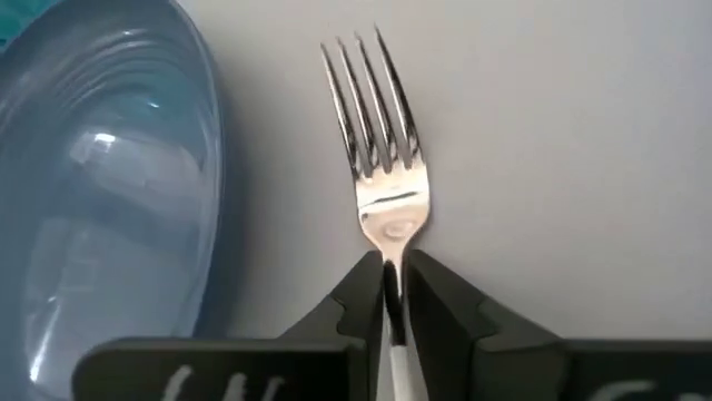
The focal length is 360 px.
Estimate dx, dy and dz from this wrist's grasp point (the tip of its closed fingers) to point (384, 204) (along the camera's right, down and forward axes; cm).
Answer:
(-0.2, -1.8, 0.7)

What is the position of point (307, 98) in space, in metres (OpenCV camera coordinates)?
(-0.020, -0.042, 0.148)

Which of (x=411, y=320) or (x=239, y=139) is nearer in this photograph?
(x=411, y=320)

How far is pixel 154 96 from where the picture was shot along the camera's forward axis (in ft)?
0.600

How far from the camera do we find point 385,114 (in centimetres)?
12.5

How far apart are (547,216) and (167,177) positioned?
0.156 metres

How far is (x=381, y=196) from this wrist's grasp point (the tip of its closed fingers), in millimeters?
22

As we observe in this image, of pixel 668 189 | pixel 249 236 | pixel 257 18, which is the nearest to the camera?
pixel 668 189

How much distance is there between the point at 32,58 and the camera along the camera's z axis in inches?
8.38

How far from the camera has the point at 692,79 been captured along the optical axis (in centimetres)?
8.9

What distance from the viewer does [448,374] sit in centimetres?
7.1

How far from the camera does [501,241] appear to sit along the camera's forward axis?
0.336ft

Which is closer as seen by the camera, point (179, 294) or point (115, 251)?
point (179, 294)

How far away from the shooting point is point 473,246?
0.106 meters

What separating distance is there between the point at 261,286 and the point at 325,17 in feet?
0.373

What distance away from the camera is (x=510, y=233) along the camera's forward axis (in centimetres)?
10.2

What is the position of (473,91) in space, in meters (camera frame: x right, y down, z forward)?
(0.037, -0.035, 0.116)

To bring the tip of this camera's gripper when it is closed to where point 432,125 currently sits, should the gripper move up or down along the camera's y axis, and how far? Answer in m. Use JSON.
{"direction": "up", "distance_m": 0.044}

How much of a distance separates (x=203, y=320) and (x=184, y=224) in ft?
0.139

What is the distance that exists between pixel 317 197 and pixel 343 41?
64 millimetres

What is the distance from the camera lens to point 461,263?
0.106 meters

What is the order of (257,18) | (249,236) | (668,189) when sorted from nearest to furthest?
(668,189), (249,236), (257,18)

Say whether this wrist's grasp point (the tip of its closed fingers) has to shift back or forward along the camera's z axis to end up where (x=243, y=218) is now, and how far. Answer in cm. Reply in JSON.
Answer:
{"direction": "forward", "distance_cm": 4.0}

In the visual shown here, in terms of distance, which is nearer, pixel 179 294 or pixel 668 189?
pixel 668 189

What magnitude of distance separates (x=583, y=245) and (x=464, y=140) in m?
0.044

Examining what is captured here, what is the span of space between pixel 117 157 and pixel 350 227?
0.140m

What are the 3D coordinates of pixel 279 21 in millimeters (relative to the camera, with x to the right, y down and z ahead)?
(-36, -83, 165)
